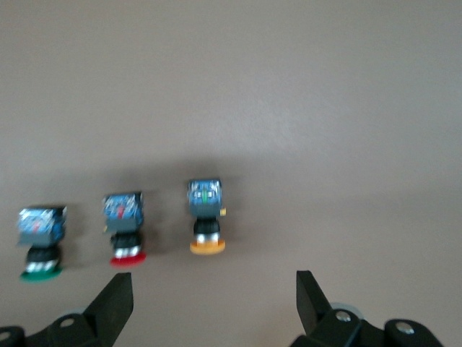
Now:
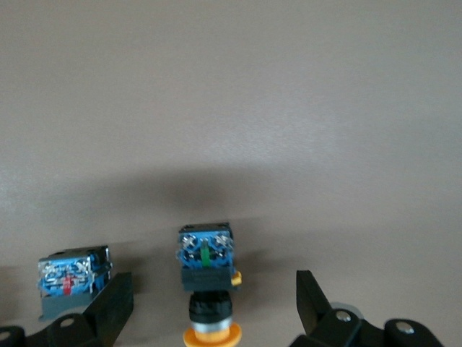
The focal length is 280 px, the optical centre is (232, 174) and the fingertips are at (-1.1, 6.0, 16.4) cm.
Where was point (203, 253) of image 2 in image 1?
[203, 194]
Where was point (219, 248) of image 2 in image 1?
[213, 191]
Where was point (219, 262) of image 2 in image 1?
[212, 199]
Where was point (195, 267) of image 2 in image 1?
[198, 202]
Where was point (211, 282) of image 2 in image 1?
[207, 211]
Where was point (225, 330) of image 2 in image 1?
[215, 240]
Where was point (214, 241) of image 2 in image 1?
[210, 187]
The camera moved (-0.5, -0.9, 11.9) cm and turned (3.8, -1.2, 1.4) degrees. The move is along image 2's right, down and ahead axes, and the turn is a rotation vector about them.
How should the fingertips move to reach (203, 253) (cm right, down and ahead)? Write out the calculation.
In image 1: (203, 194)
Lens distortion: small
Without the rotation = (203, 194) rotated by (-3.8, 1.2, -1.4) degrees = (209, 213)
Parallax in y = 213 − 253 = -40 px
Pixels from centre = 213 − 174 = 39 px
Depth = (focal length × move down − pixels from centre × move ahead) ÷ parallax = (280 × (-0.9) − 39 × 11.9) ÷ (-40) = (-252 − 464.1) ÷ (-40) = -716.1 ÷ (-40) = 17.9 cm
Right of the camera = (x − centre x) × depth ÷ focal length = (203 − 232) × 17.9 ÷ 280 = -1.9 cm
Down from the camera = (y − centre y) × depth ÷ focal length = (253 − 174) × 17.9 ÷ 280 = 5.1 cm
From the fingertips = (right, down, depth) − fingertips = (-1.9, 5.1, 17.9) − (-1.1, 6.0, 16.4) = (-0.8, -0.9, 1.5) cm
Between the fingers? no
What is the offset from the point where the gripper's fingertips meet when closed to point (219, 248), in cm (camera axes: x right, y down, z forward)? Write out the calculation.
In image 1: (213, 191)
Lens distortion: small
Without the rotation = (213, 191) rotated by (-3.8, 1.2, -1.4) degrees = (219, 210)
Parallax in y = 210 − 248 = -38 px
Pixels from centre = 210 − 174 = 36 px
Depth = (focal length × move down − pixels from centre × move ahead) ÷ parallax = (280 × (-0.9) − 36 × 11.9) ÷ (-38) = (-252 − 428.4) ÷ (-38) = -680.4 ÷ (-38) = 17.9 cm
Right of the camera = (x − centre x) × depth ÷ focal length = (219 − 232) × 17.9 ÷ 280 = -0.8 cm
Down from the camera = (y − centre y) × depth ÷ focal length = (248 − 174) × 17.9 ÷ 280 = 4.7 cm
From the fingertips = (right, down, depth) − fingertips = (-0.8, 4.7, 17.9) − (-1.1, 6.0, 16.4) = (0.3, -1.3, 1.5) cm
Between the fingers? no
